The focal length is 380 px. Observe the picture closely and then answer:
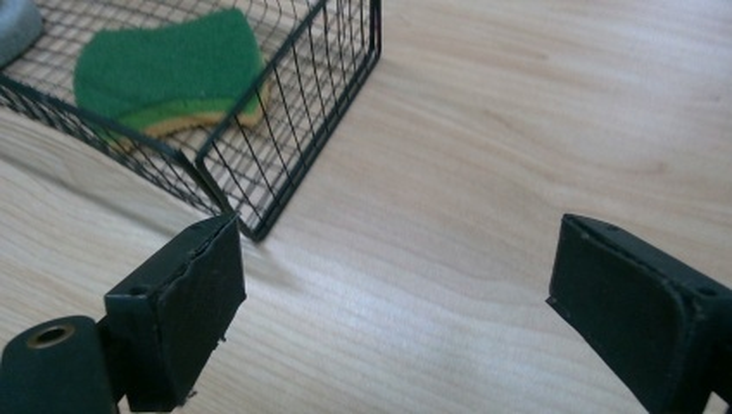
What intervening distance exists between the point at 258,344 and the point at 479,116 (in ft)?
0.557

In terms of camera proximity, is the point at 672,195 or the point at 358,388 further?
the point at 672,195

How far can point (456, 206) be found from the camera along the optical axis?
7.65 inches

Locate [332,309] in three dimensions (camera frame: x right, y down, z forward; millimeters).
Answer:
(-15, 48, 174)

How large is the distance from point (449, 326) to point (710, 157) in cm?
17.2

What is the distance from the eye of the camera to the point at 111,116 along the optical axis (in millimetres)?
193

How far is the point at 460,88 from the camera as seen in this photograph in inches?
9.00

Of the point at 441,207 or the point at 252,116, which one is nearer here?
the point at 441,207

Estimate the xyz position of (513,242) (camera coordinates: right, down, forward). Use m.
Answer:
(0.073, 0.018, 0.185)

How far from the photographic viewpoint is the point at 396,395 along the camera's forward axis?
0.516 feet

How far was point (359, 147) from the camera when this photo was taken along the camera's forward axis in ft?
0.696

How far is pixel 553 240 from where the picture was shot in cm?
18.4

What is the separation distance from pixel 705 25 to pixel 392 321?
281 mm

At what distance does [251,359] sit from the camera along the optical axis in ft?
0.542

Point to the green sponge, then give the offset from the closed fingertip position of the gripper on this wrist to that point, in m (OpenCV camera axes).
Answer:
(166,71), offset (-0.118, -0.081, 0.093)

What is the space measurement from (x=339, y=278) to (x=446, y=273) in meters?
0.051

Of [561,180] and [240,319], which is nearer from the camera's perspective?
[240,319]

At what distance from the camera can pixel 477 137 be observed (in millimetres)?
213
